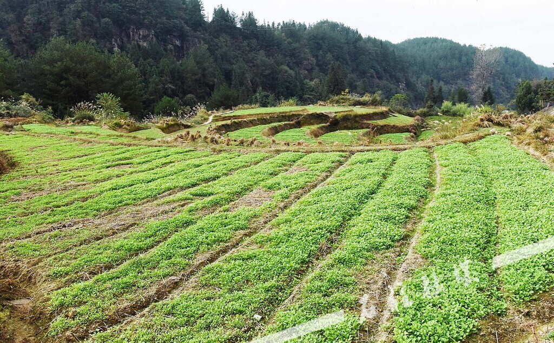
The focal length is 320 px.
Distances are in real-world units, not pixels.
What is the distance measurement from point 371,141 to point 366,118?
1245 centimetres

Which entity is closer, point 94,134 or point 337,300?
point 337,300

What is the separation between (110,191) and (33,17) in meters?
96.2

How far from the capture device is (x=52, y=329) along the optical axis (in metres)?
4.31

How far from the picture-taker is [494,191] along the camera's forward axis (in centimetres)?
660

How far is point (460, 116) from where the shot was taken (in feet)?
131

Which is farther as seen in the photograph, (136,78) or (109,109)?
(136,78)

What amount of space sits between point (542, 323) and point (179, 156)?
1173cm

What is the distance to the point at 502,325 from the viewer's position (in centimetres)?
360

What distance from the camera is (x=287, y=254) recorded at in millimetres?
5305

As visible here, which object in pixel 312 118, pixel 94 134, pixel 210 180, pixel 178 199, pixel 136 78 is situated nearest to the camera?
pixel 178 199

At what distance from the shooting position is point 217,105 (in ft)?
198

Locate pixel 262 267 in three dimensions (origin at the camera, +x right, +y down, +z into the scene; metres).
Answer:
(-0.24, 1.53, 5.02)

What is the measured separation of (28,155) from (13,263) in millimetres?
9514

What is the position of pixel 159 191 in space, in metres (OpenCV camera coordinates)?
(-3.22, 0.54, 8.70)

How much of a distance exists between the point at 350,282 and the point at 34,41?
96.0 metres

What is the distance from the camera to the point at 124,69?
4681cm

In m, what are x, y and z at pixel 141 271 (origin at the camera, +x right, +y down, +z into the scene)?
(-2.25, 1.67, 5.25)

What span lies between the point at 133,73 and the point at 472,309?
170ft

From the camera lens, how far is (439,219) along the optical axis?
5.72 meters

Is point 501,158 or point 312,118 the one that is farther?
point 312,118

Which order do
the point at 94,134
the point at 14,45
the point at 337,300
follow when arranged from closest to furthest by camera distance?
the point at 337,300
the point at 94,134
the point at 14,45

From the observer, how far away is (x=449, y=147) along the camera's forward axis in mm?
10469
